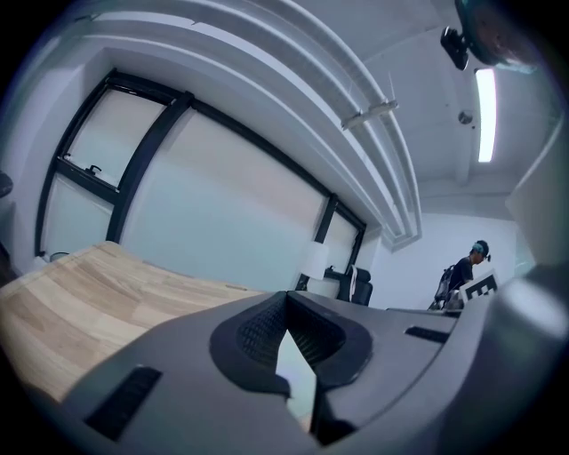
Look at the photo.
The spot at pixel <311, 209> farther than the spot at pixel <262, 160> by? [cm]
by 32 centimetres

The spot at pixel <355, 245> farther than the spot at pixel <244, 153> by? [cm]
by 88 centimetres

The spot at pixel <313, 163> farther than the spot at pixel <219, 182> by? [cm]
by 17 centimetres

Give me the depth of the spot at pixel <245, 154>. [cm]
Somewhere near 94 centimetres.

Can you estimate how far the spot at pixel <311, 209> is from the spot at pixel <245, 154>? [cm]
Around 79 centimetres, point to point.

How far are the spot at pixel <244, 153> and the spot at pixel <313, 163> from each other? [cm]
I get 55 centimetres.

